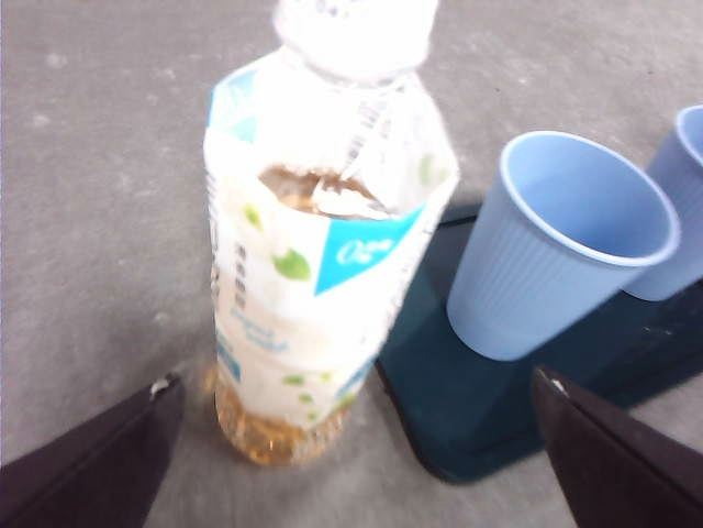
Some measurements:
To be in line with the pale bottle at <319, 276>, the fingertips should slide 0.01 meters to the left.
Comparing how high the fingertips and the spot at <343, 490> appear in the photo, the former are higher.
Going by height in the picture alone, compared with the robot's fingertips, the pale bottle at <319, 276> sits higher.
